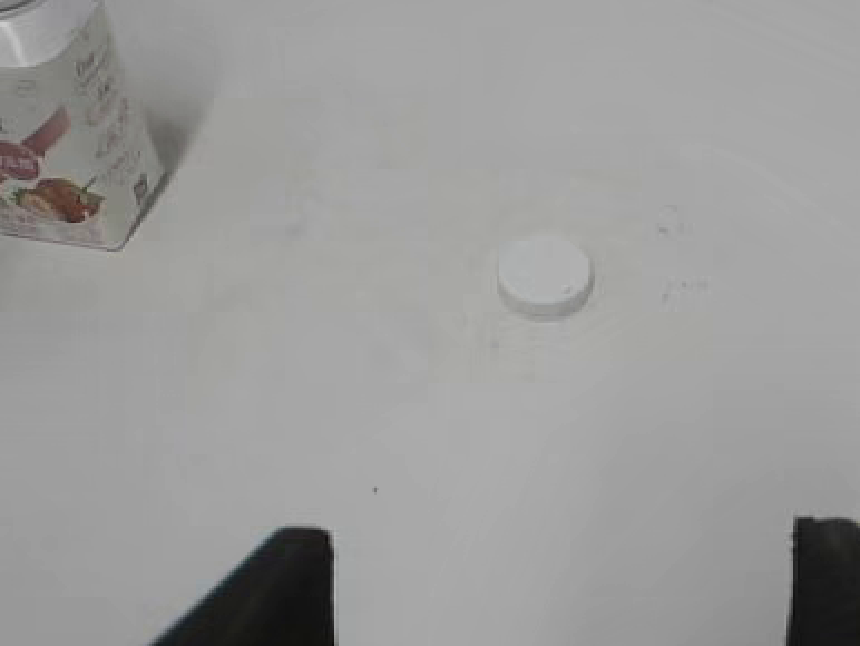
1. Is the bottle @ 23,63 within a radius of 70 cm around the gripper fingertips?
Yep.
